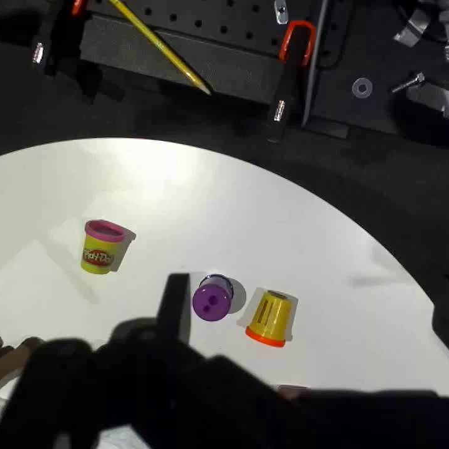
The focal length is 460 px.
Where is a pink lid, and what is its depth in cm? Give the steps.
Location: (105, 231)
Edge pixels: (85, 226), (125, 235)
Span in pixels = sqrt((125 - 85)**2 + (235 - 226)**2) = 41 px
Physical span ~ 5.1 cm
Depth = focal length * physical span / span in pixels = 460 * 5.1 / 41 = 57.2 cm
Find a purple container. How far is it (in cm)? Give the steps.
Location: (214, 294)
Edge pixels: (196, 289), (230, 306)
Span in pixels = sqrt((230 - 196)**2 + (306 - 289)**2) = 38 px
Physical span ~ 4.3 cm
Depth = focal length * physical span / span in pixels = 460 * 4.3 / 38 = 52.1 cm
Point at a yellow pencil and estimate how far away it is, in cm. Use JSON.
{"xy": [189, 73], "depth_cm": 46.7}
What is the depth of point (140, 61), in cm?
48.2
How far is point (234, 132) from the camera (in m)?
1.35
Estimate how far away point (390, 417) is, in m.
0.09
